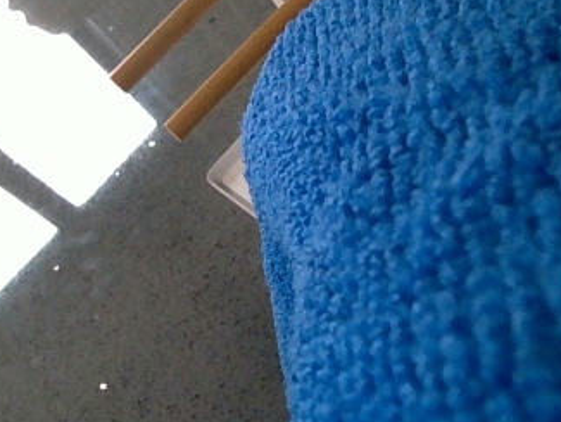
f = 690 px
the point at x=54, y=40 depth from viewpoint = 36.2 in.
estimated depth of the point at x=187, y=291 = 19.6 in.
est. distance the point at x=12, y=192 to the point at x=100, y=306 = 9.9 in.
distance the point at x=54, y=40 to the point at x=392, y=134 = 36.5 in.
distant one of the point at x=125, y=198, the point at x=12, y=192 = The point at x=12, y=192.
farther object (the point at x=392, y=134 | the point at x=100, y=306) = The point at x=100, y=306.
